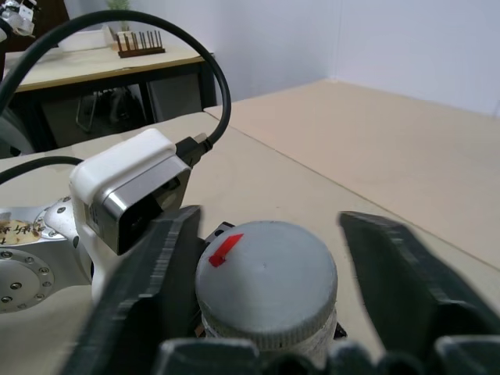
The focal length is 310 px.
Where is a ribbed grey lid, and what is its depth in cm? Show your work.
Location: (269, 294)
Opposite edges: (196, 285), (337, 285)
Apparent span = 337 - 196 = 141 px
Actual span ≈ 4.3 cm
Depth = focal length · actual span / apparent span = 310 · 4.3 / 141 = 9.5 cm
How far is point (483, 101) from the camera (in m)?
0.581
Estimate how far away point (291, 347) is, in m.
0.087
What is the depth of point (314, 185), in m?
0.394
